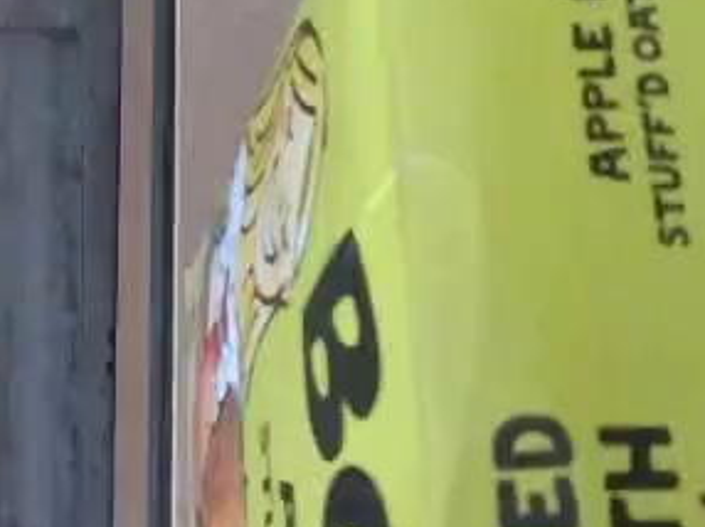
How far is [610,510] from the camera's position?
130 millimetres

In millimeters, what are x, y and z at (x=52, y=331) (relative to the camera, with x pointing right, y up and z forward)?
(-209, -47, 1022)

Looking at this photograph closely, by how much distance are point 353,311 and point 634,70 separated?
35 millimetres

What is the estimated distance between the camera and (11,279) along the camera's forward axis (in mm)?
1029

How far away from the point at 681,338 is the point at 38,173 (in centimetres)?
96.0

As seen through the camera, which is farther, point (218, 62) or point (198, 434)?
point (218, 62)

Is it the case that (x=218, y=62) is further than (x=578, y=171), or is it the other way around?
(x=218, y=62)

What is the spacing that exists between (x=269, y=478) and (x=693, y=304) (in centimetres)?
6.6

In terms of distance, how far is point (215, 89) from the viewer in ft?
1.015

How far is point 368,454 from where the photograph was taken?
14.1 cm

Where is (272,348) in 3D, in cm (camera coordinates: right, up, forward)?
(-1.0, -1.1, 18.5)

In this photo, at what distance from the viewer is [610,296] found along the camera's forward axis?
0.447 ft

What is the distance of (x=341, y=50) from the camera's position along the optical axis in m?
0.155

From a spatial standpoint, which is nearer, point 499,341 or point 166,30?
point 499,341

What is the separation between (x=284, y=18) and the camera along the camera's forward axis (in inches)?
12.47

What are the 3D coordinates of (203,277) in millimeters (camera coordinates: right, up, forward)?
(-26, -2, 262)

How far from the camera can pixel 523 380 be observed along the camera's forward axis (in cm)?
13.3

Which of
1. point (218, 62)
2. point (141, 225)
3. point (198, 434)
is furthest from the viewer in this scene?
point (141, 225)

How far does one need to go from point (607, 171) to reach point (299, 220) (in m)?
0.043

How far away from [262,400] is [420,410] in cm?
6.1

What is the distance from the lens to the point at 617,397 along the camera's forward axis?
0.133 m

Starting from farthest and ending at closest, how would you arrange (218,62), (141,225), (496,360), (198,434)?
(141,225), (218,62), (198,434), (496,360)

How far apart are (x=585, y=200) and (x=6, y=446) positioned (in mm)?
899
